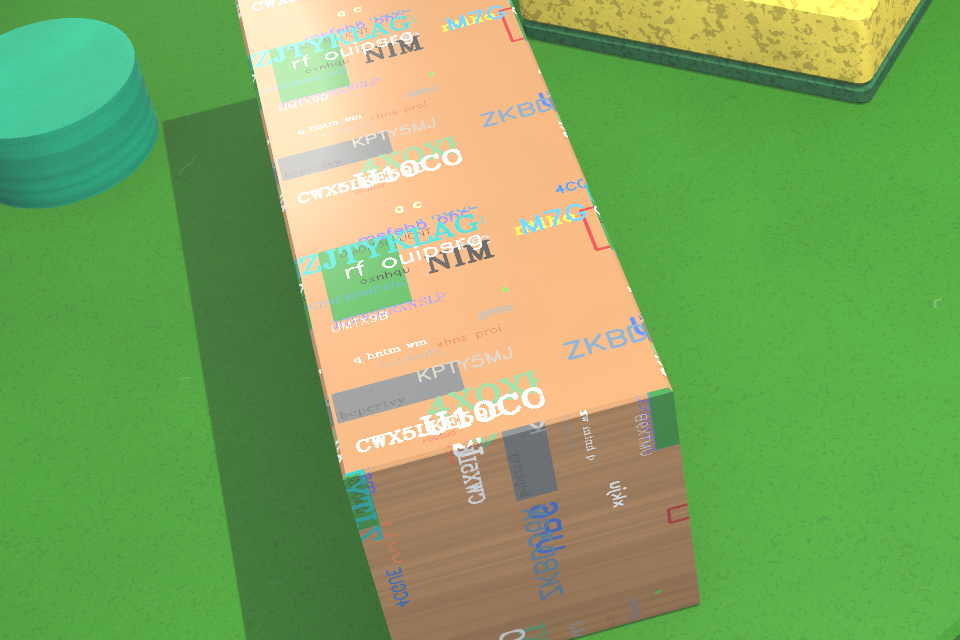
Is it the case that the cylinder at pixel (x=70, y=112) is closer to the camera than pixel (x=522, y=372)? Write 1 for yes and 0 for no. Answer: 0
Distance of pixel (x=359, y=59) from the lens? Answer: 19.9 inches
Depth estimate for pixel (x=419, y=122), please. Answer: 19.0 inches
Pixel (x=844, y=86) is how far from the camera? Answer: 22.5 inches
